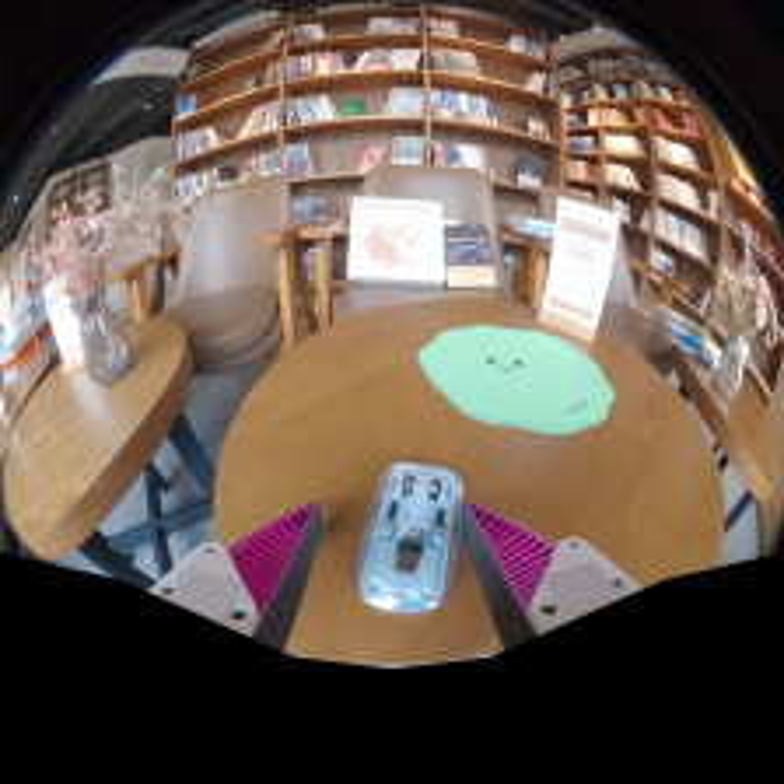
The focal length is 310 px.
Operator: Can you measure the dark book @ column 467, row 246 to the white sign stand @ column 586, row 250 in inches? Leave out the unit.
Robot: 22
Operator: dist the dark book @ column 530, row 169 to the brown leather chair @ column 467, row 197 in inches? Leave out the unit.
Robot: 48
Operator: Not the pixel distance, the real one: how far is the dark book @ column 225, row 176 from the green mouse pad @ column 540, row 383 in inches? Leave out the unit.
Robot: 88
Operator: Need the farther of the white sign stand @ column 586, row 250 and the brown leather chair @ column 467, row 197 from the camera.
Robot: brown leather chair
